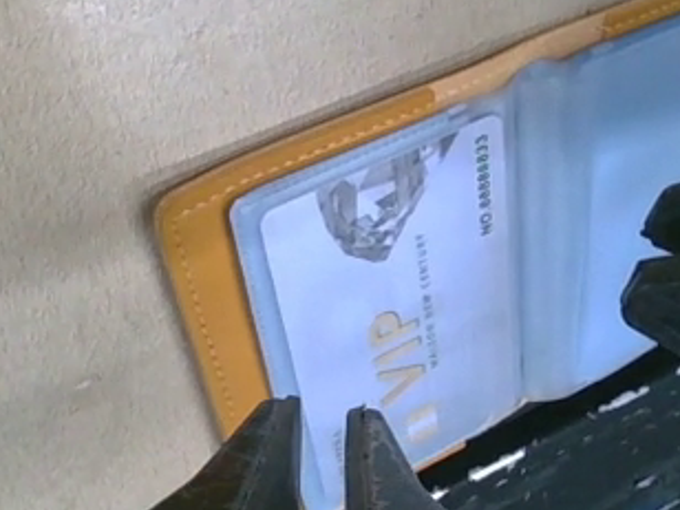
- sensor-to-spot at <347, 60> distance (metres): 0.173
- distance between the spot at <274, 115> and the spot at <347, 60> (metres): 0.017
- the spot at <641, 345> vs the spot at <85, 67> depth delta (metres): 0.104
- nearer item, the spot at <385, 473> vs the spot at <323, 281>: spot at <385, 473>
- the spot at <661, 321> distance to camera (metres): 0.161
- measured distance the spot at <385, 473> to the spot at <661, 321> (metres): 0.074
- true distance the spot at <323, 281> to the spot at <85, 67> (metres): 0.063
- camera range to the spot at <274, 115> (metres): 0.172
